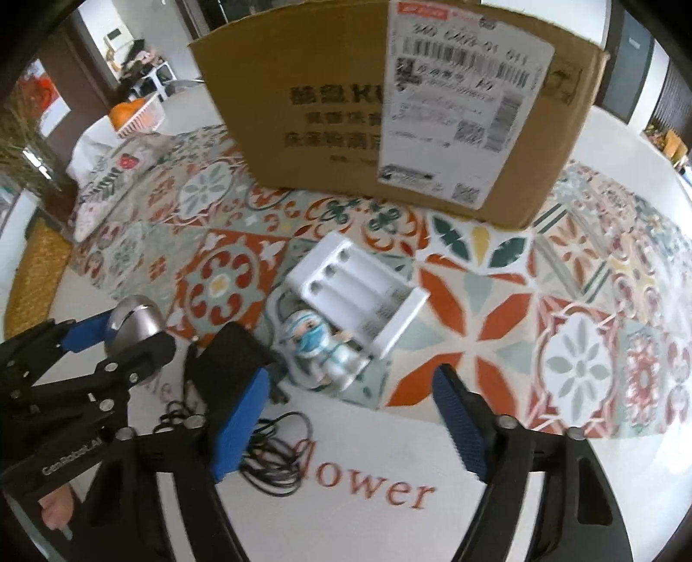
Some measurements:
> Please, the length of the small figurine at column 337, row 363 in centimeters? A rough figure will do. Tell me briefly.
5 cm end to end.
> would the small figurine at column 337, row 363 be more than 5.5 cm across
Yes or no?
no
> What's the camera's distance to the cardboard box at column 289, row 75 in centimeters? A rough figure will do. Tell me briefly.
That's 11 cm.
